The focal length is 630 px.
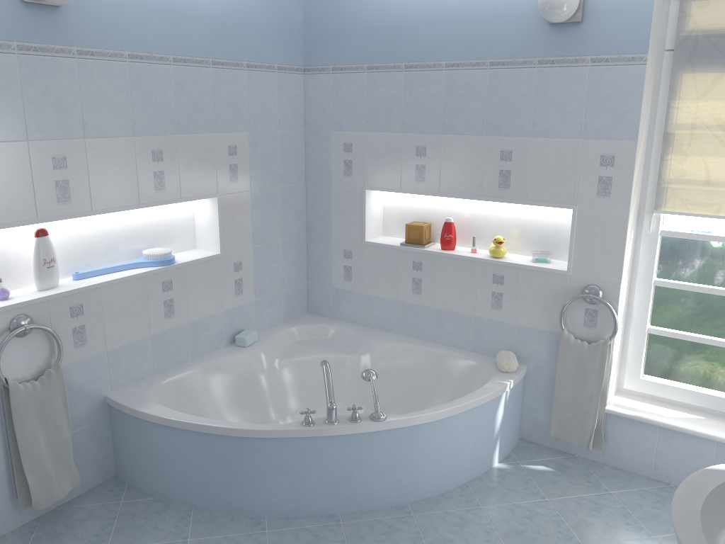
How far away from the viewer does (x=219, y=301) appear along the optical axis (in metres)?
3.58

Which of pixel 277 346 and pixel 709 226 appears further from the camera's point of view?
pixel 277 346

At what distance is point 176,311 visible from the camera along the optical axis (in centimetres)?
333

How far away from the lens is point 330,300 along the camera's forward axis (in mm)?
4142

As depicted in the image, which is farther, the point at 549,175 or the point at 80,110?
the point at 549,175

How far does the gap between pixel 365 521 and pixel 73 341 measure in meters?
1.56

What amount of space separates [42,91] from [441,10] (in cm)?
198

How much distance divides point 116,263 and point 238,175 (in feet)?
2.73

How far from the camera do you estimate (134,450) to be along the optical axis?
3.00 metres

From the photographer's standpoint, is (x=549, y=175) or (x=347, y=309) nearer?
(x=549, y=175)

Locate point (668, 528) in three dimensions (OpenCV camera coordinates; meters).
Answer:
(1.36, 1.14, 2.80)

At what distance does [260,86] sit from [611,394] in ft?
8.39

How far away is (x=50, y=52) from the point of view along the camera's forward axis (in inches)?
102

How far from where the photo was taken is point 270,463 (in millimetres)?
2787

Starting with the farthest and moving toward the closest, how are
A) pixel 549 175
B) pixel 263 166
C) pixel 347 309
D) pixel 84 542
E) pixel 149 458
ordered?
1. pixel 347 309
2. pixel 263 166
3. pixel 549 175
4. pixel 149 458
5. pixel 84 542

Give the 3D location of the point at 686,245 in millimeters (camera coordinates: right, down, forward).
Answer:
(1575, -129, 3053)

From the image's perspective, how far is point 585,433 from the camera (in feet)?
10.6

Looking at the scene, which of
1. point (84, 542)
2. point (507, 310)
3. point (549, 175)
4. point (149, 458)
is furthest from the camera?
point (507, 310)

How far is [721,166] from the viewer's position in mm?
2872

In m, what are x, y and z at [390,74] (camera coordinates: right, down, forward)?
(0.16, -1.11, 3.55)

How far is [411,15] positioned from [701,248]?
1.91 metres

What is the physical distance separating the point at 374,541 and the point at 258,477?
583 millimetres

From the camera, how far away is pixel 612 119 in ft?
9.63
